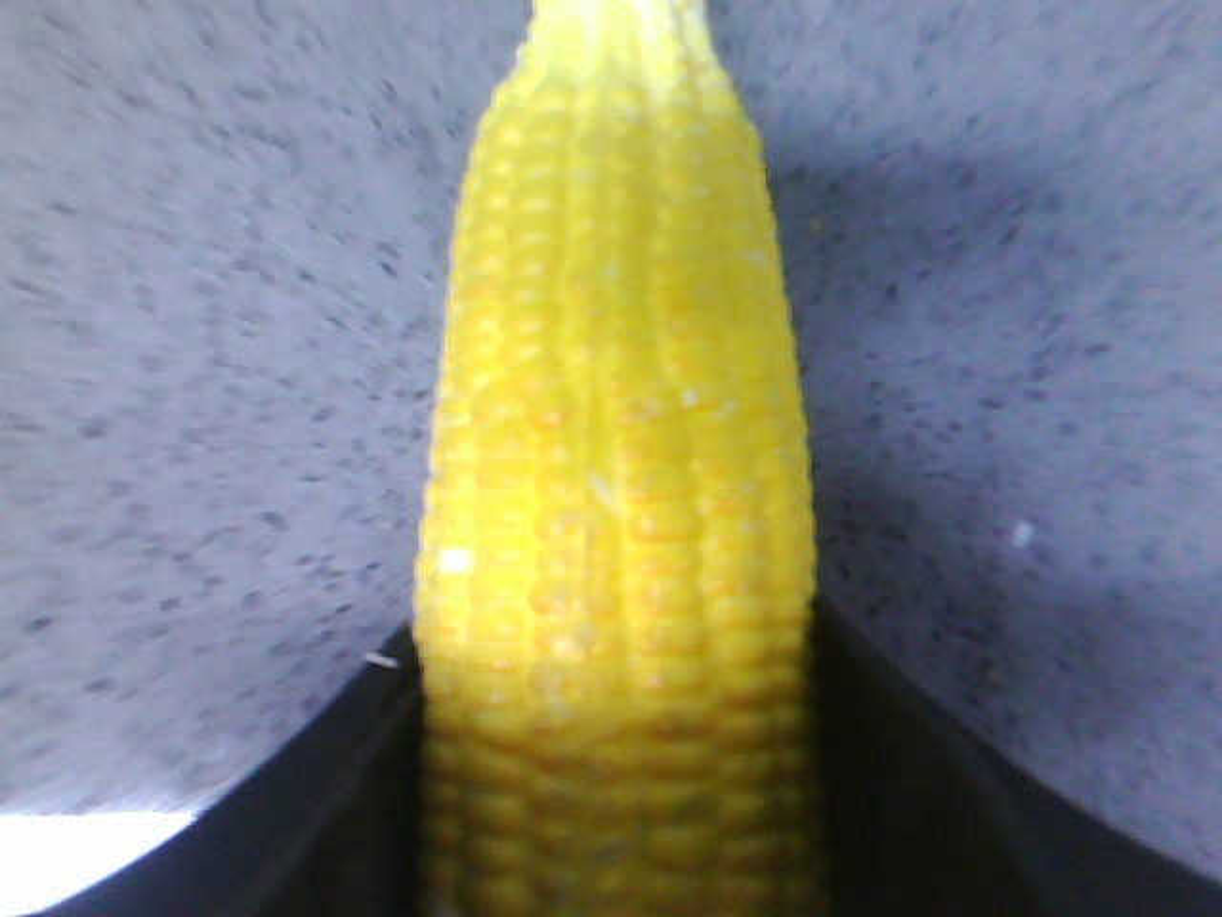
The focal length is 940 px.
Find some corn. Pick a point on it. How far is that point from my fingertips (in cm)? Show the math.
Where the fingertips would meet: pixel (629, 694), depth ≈ 11.7 cm
Corn: pixel (617, 562), depth ≈ 9.0 cm
Forward = object depth - fingertip depth = 9.0 - 11.7 = -2.7 cm
Right of the fingertips ≈ -0.2 cm
Down from the fingertips ≈ -2.0 cm
Distance = √(forward² + right² + down²) = √((-2.7)² + (-0.2)² + (-2.0)²) = 3.4 cm
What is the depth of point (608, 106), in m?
0.107
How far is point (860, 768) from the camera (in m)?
0.090
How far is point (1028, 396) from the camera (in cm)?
16.8
